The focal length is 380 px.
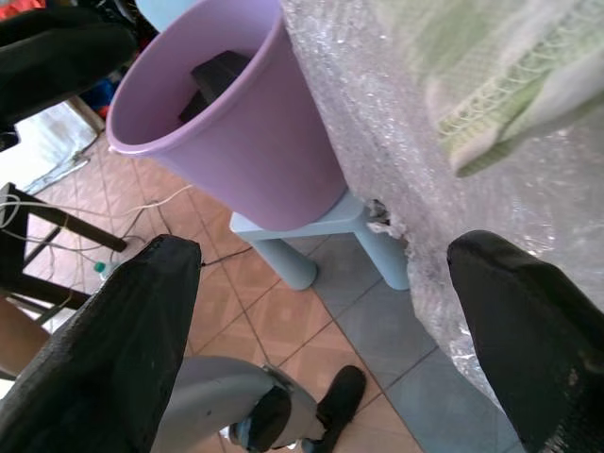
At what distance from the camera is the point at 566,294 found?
0.217ft

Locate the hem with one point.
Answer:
[491,122]

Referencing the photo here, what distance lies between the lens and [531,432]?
0.071 metres

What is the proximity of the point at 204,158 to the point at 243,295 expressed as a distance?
63.0cm

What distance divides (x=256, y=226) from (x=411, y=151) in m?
0.554

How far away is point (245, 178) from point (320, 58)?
11.57 inches

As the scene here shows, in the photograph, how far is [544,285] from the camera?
0.224 ft

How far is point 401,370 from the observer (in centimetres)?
74.6

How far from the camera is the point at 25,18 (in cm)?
19.1

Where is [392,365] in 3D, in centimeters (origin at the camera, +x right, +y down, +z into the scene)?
(17.9, 28.4, 75.9)

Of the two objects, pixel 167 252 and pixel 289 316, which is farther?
pixel 289 316

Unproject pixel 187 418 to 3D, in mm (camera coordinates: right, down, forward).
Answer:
(-109, 186, 361)

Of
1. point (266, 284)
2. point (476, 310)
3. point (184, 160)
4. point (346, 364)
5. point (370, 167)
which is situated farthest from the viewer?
point (266, 284)

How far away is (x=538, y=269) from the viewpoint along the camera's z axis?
73 mm

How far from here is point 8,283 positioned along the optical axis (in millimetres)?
1013

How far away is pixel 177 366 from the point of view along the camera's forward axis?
8.3 cm

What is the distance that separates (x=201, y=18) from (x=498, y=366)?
2.209ft

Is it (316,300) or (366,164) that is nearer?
(366,164)
